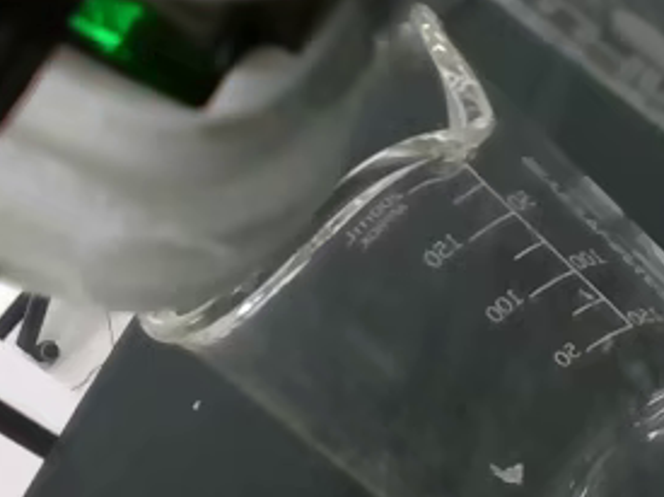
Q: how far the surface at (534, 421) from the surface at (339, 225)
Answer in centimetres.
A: 4.9 cm.
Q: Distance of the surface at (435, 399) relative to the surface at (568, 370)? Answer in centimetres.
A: 2.2 cm.
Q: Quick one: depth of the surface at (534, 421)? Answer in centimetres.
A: 23.1 cm.
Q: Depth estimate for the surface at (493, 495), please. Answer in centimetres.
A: 23.5 cm.
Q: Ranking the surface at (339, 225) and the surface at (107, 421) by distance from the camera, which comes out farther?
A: The surface at (107, 421).
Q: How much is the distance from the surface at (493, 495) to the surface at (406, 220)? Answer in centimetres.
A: 5.2 cm.
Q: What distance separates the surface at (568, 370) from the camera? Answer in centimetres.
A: 23.0 cm.
